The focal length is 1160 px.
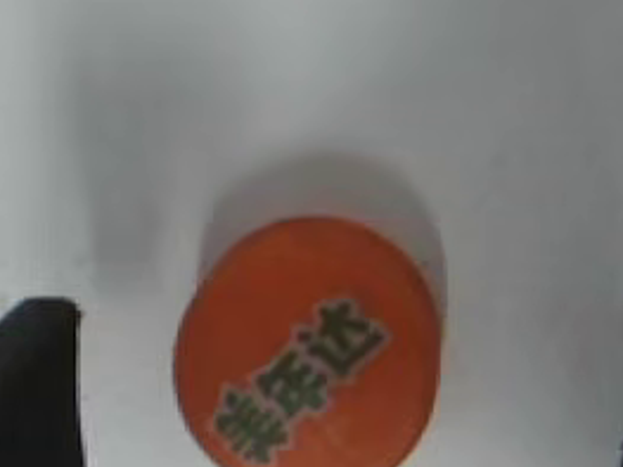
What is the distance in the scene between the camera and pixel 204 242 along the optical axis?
134mm

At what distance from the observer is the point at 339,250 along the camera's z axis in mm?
122

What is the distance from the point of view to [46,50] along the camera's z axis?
5.12 inches

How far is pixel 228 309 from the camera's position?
12.4cm

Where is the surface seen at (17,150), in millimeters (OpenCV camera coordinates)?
(-33, -10, 134)

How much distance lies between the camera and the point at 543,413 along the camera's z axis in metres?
0.133

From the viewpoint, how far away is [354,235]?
0.123 metres

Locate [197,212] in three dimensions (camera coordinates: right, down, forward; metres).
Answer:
(-0.013, -0.002, 0.133)

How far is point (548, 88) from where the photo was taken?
0.400 feet

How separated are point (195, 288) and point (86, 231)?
1.4 cm

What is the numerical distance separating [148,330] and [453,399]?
0.036m

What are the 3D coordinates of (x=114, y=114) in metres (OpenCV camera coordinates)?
(-0.022, -0.013, 0.131)

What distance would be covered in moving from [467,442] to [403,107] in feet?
0.131

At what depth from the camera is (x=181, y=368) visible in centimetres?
12.7

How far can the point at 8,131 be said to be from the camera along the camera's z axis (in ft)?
0.439
